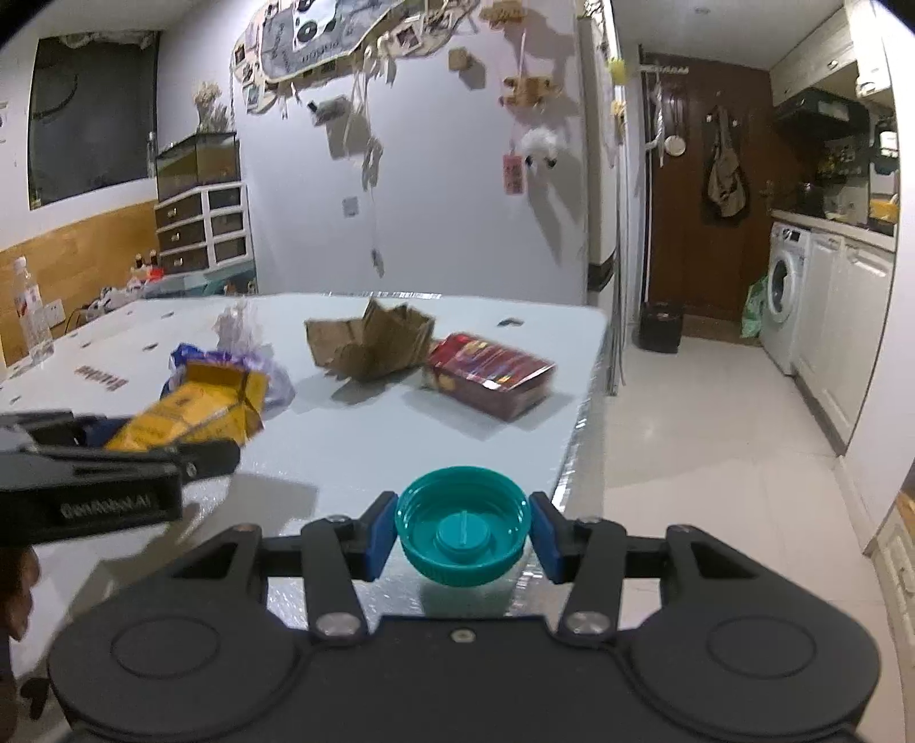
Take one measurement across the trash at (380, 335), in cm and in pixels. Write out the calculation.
Physical span ≈ 10.2 cm
Endpoints: (313, 358), (433, 319)
Span in pixels = √((433 - 313)² + (358 - 319)²) = 126 px
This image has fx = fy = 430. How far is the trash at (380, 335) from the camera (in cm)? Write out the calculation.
Distance = focal length · physical span / span in pixels = 430 · 10.2 / 126 = 34.8 cm
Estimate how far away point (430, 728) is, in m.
0.037
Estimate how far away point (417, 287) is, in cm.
115.0
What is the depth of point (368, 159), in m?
1.024
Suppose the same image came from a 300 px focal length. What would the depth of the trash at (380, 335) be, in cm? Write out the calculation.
Distance = focal length · physical span / span in pixels = 300 · 10.2 / 126 = 24.3 cm
